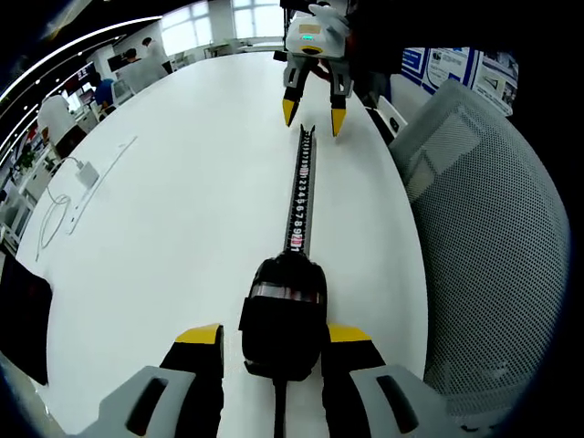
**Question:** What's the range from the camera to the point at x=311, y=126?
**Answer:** It's about 0.323 m away.

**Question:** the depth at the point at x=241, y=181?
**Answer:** 0.247 m.

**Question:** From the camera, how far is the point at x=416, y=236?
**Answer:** Close to 0.203 m.

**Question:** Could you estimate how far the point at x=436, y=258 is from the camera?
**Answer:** Roughly 0.190 m from the viewpoint.

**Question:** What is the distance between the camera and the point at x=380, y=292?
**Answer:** It's roughly 0.171 m from the lens.

